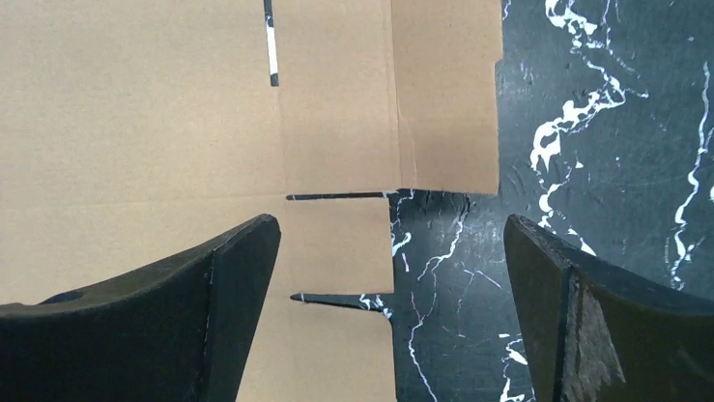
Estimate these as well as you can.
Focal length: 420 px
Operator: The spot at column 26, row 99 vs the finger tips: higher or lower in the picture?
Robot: Higher
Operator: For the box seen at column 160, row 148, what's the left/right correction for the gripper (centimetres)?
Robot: Left by 12.9 cm
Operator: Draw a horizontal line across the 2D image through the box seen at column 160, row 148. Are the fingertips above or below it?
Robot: Below
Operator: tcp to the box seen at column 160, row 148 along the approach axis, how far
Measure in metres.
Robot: 0.078 m
